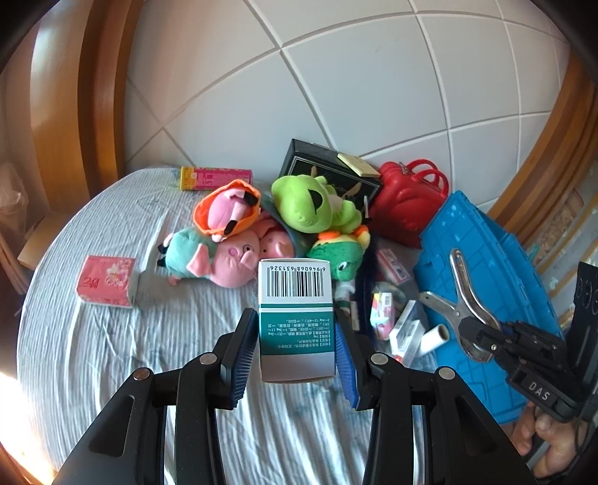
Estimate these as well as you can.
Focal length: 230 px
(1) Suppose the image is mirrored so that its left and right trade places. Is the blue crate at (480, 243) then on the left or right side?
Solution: left
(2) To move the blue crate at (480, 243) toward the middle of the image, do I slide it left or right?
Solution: left
